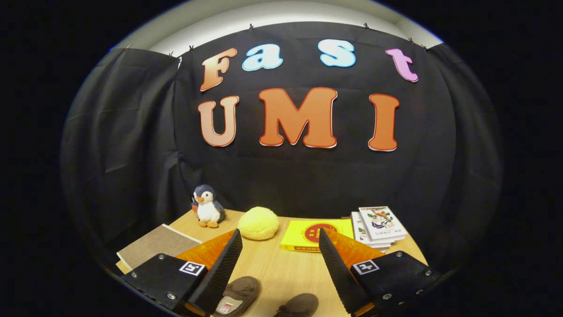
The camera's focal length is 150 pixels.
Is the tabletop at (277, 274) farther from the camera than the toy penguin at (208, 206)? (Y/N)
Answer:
N.
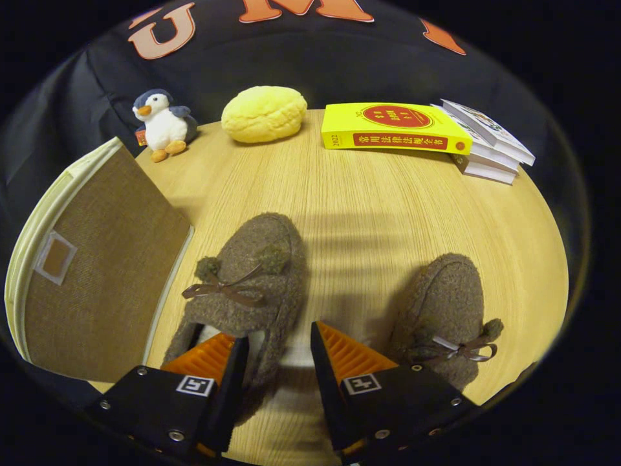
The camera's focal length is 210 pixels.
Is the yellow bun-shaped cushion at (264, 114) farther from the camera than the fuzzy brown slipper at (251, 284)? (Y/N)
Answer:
Y.
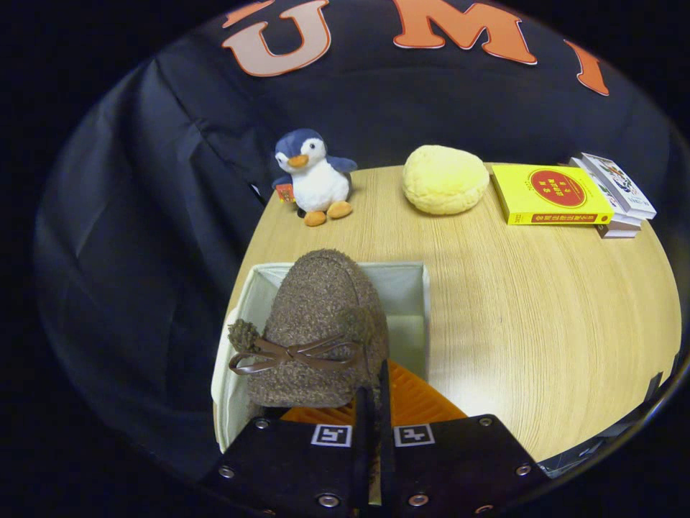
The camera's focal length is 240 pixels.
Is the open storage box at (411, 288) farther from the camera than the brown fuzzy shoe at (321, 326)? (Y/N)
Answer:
Y.
